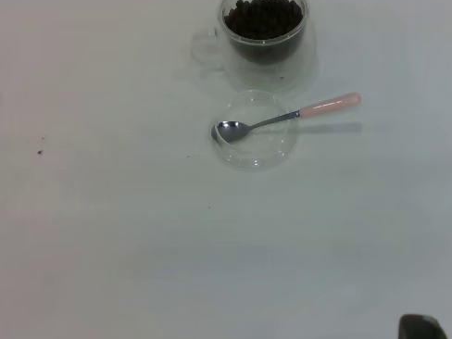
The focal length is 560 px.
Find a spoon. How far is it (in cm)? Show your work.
Position in the image: (232, 131)
Edges: (218, 133), (360, 102)
Size in pixels = √((360 - 218)² + (133 - 102)²) = 145 px
Actual size ≈ 14.4 cm
Distance = focal length · actual size / size in pixels = 560 · 14.4 / 145 = 55.6 cm
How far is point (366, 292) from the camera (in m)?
0.481
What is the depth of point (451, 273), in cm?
48.7
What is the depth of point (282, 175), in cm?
54.1
